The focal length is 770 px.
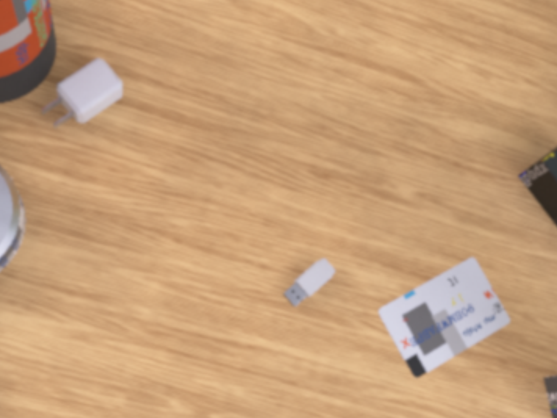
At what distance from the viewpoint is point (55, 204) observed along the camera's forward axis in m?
0.514

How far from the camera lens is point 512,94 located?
0.604 meters

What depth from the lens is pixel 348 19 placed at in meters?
0.593

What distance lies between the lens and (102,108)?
0.531m

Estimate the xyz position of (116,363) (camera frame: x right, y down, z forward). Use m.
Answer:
(-0.104, 0.099, 0.495)

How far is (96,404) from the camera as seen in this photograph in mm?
486

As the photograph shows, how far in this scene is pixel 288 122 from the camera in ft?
1.842

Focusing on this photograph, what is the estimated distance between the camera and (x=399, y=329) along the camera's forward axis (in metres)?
0.536

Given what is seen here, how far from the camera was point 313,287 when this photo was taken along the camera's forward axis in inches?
20.59

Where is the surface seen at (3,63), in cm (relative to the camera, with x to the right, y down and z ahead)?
(-16.8, -8.9, 47.4)

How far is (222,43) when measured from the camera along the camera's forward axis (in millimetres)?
568
